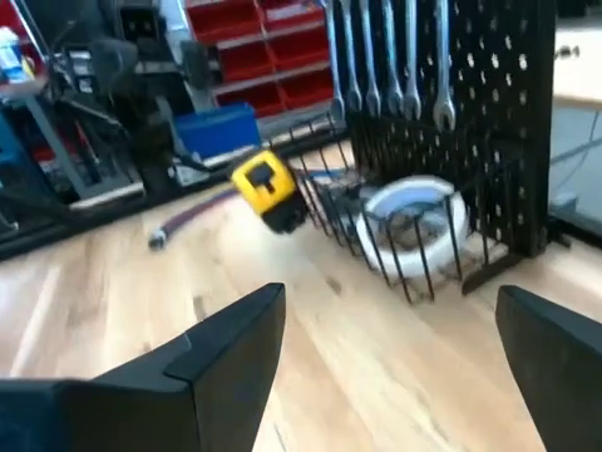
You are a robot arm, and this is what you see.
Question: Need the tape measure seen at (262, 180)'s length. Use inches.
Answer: roughly 3.4 inches

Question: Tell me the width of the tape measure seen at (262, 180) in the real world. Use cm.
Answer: roughly 5.2 centimetres

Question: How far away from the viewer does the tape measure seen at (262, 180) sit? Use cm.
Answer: roughly 39.8 centimetres

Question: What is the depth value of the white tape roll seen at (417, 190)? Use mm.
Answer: roughly 394 millimetres

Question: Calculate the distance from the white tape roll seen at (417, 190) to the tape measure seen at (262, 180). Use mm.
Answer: roughly 151 millimetres

